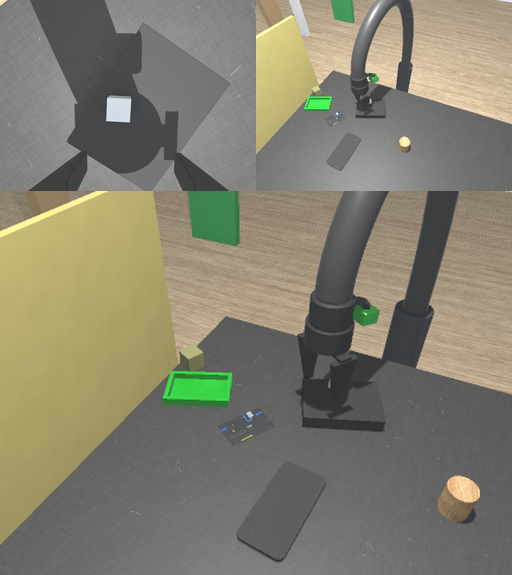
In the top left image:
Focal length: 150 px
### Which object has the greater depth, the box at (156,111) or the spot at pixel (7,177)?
The spot at pixel (7,177).

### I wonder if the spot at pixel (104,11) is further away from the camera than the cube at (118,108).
Yes.

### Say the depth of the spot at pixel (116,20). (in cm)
16.1 cm.

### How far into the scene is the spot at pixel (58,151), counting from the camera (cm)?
17.6 cm.

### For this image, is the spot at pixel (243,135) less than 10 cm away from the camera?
No.

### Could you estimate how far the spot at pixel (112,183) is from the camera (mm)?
180 mm.

